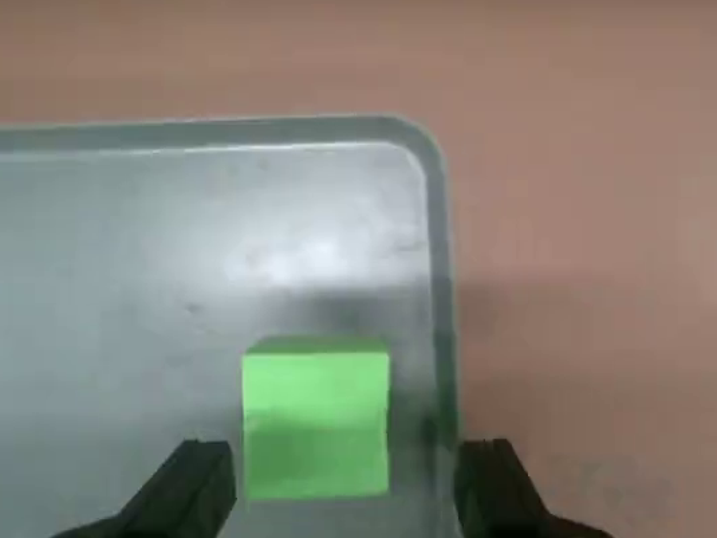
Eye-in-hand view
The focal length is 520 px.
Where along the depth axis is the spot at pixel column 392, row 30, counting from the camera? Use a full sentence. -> The depth of the spot at pixel column 392, row 30 is 11.0 inches.
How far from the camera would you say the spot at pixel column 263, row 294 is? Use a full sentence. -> The image puts the spot at pixel column 263, row 294 at a depth of 10.9 inches.
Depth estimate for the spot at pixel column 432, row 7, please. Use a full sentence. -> The spot at pixel column 432, row 7 is at a depth of 11.0 inches.
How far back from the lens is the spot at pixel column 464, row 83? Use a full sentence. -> In this image, the depth of the spot at pixel column 464, row 83 is roughly 11.0 inches.
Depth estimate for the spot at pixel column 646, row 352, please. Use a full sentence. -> Judging by eye, the spot at pixel column 646, row 352 is 11.0 inches from the camera.
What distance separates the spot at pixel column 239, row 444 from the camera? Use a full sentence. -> In this image, the depth of the spot at pixel column 239, row 444 is roughly 10.9 inches.
